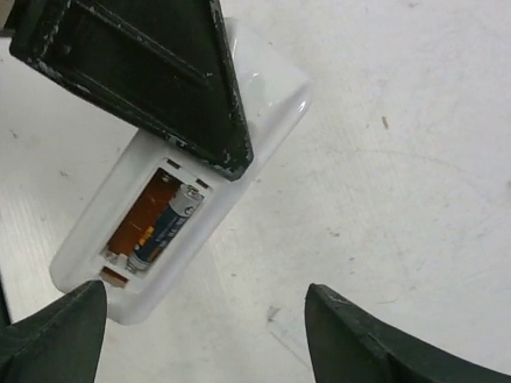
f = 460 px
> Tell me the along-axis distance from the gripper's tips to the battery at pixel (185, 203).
44 millimetres
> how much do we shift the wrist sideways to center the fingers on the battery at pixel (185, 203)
8 millimetres left
